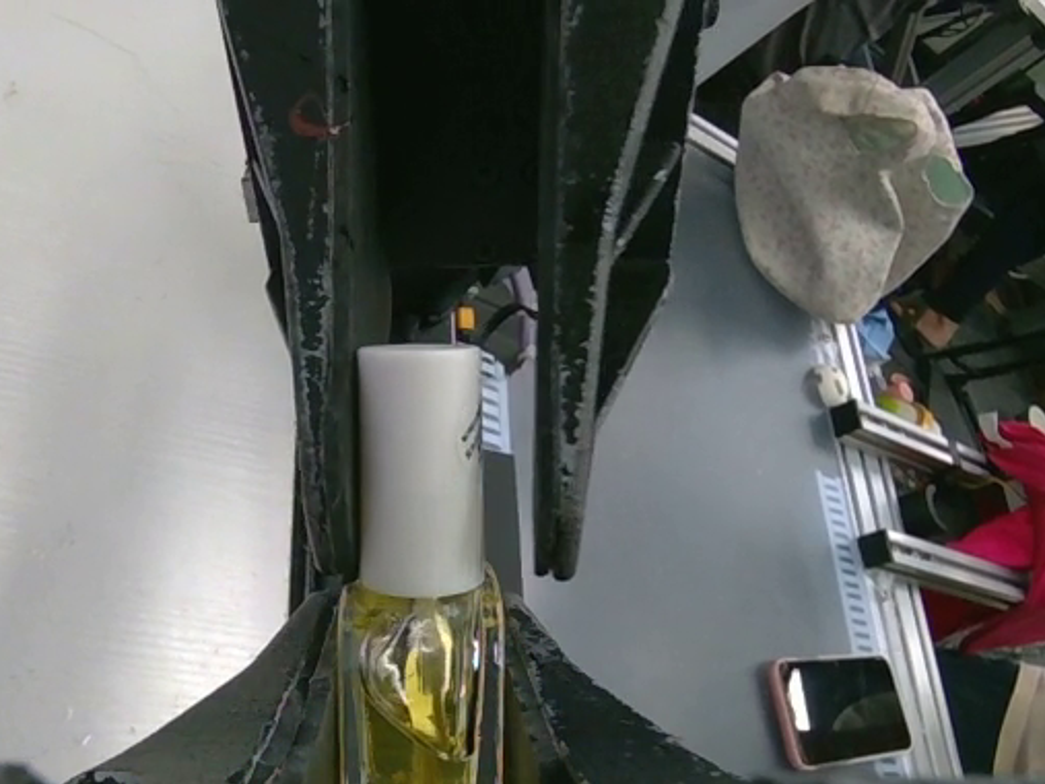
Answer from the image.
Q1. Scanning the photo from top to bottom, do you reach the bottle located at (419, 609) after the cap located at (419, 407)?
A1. Yes.

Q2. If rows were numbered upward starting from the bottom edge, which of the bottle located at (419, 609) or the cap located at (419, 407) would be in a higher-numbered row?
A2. The cap.

